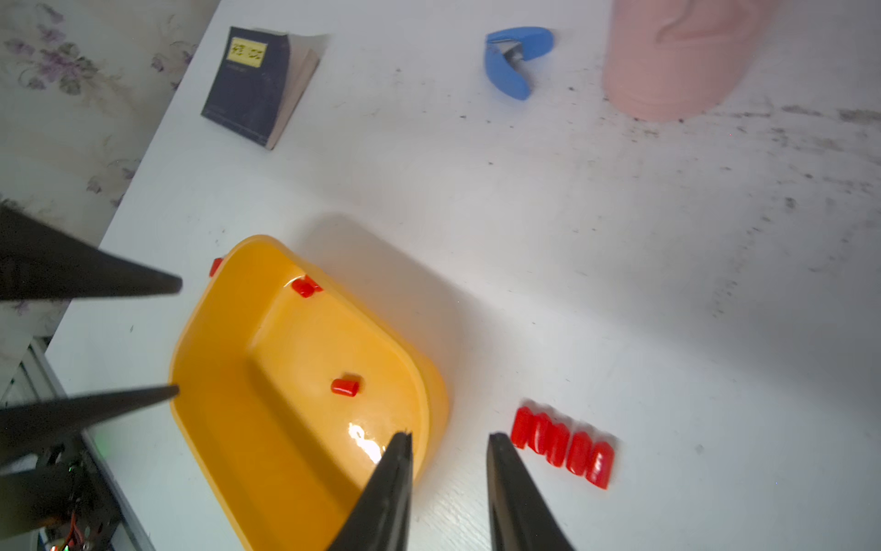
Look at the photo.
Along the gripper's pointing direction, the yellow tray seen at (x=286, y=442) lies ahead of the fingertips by 12.4 centimetres.
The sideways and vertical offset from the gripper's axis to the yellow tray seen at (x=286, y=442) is 14.4 centimetres left and 16.7 centimetres down.
